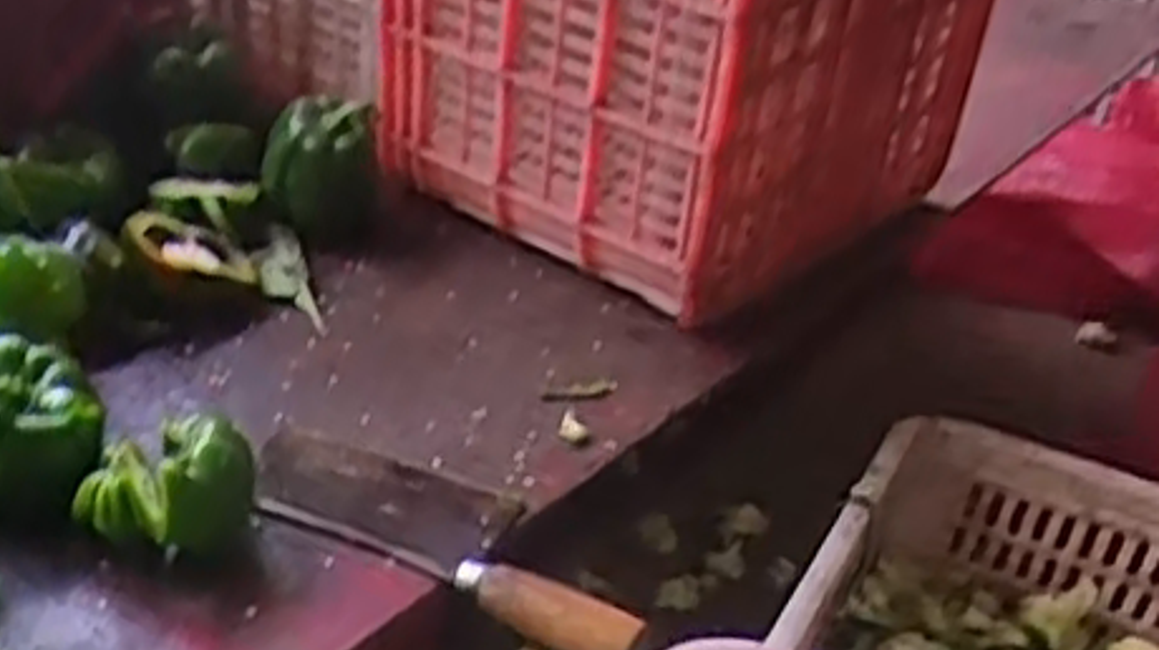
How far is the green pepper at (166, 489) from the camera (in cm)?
74.4
